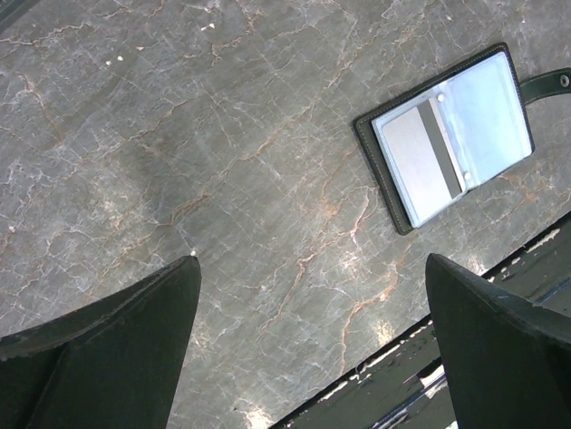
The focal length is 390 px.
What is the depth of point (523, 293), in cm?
39.5
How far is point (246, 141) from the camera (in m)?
0.27
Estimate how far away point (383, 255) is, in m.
0.33
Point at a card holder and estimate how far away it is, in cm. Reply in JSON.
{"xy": [444, 136], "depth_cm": 31.8}
